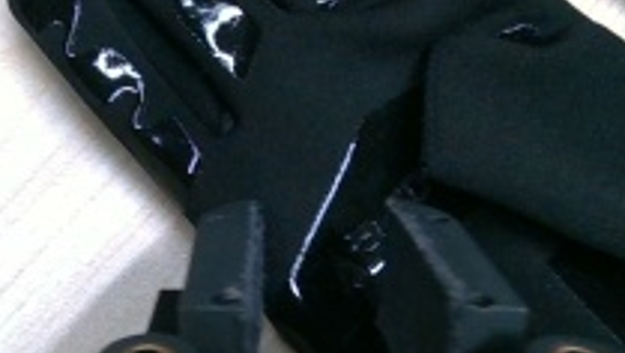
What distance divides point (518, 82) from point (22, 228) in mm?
100

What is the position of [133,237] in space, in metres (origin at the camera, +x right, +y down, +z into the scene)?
(-0.032, 0.011, 0.114)

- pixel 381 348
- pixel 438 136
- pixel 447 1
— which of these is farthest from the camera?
pixel 447 1

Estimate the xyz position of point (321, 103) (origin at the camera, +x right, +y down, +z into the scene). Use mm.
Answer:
(1, -13, 115)

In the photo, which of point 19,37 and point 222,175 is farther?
point 19,37

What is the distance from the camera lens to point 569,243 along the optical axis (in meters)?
0.12

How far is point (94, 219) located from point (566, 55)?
103 mm

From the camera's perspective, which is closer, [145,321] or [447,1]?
[145,321]

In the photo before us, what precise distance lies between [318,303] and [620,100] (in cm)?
8.6

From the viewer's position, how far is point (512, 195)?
0.11 m

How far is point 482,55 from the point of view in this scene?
0.14 metres

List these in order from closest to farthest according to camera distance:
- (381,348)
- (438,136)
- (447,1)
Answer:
(381,348) < (438,136) < (447,1)

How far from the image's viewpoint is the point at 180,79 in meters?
0.11

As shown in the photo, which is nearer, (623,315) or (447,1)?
(623,315)

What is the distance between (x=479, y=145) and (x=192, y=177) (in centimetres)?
5.3

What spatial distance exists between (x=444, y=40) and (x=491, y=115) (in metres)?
0.02

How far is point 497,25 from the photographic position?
14.6 cm

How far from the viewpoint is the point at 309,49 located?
124 mm

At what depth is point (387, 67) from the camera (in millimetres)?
127

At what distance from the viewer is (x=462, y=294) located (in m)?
0.07

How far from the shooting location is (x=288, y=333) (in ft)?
0.31

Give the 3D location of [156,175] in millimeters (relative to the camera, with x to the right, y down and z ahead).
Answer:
(-26, 0, 105)
